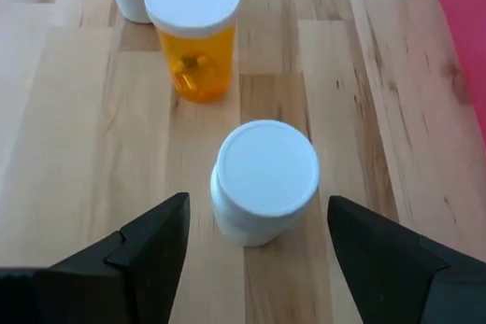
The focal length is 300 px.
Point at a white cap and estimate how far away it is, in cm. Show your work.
Position in the image: (192, 12)
Opposite edges: (148, 13), (235, 13)
Size in pixels = 235 − 148 = 87 px
Actual size ≈ 3.9 cm
Depth = focal length × actual size ÷ size in pixels = 300 × 3.9 ÷ 87 = 13.4 cm
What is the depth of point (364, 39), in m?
0.218
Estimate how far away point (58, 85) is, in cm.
19.4
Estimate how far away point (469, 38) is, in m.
0.201
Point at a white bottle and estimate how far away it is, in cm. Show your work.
Position in the image: (264, 179)
Opposite edges: (218, 154), (302, 211)
Size in pixels = √((302 − 218)² + (211 − 154)²) = 102 px
Actual size ≈ 3.3 cm
Depth = focal length × actual size ÷ size in pixels = 300 × 3.3 ÷ 102 = 9.7 cm
